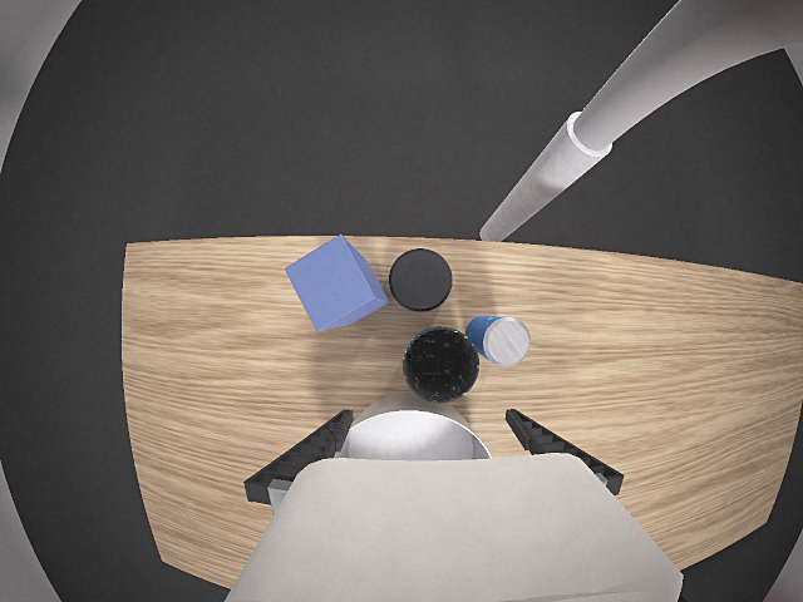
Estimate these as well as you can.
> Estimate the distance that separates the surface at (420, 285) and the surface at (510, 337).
0.15 meters
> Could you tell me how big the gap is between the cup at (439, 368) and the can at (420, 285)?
0.02 meters
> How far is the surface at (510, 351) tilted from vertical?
90°
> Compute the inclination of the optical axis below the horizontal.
87°
